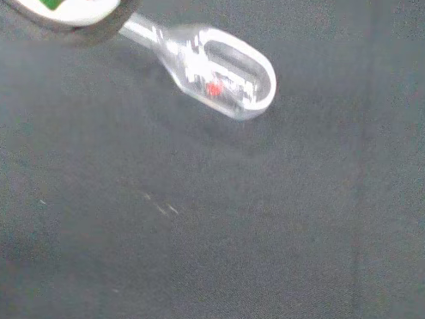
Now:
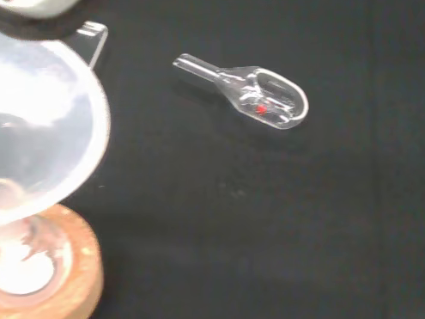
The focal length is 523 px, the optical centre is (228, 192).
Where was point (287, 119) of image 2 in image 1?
[247, 105]
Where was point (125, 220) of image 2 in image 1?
[4, 245]
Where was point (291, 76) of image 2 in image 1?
[261, 41]
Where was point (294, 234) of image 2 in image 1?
[239, 269]
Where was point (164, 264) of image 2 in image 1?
[50, 311]
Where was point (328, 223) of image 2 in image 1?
[288, 254]
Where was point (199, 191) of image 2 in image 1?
[115, 204]
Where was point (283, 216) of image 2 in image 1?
[228, 243]
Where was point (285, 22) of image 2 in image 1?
out of view
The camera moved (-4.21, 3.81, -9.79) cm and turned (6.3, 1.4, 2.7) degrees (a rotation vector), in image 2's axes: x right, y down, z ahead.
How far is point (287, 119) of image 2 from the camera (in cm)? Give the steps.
Same point in image 1: (247, 105)
Lens distortion: small
Without the rotation = (247, 105) rotated by (-6.3, -1.4, -2.7) degrees = (231, 163)
Shift in x = 231 − 287 = -56 px
Pixels from centre = 231 − 228 = 3 px
Depth = (focal length × move right − pixels from centre × move ahead) ÷ shift = (523 × (-4.21) − 3 × (-9.79)) ÷ (-56) = (-2201.83 − (-29.37)) ÷ (-56) = -2172.46 ÷ (-56) = 38.8 cm
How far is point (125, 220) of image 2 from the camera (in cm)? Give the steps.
Same point in image 1: (4, 245)
Lens distortion: small
Without the rotation = (4, 245) rotated by (-6.3, -1.4, -2.7) degrees = (-11, 316)
Shift in x = -11 − 125 = -136 px
Pixels from centre = -11 − 228 = -239 px
Depth = (focal length × move right − pixels from centre × move ahead) ÷ shift = (523 × (-4.21) − (-239) × (-9.79)) ÷ (-136) = (-2201.83 − 2339.81) ÷ (-136) = -4541.64 ÷ (-136) = 33.4 cm
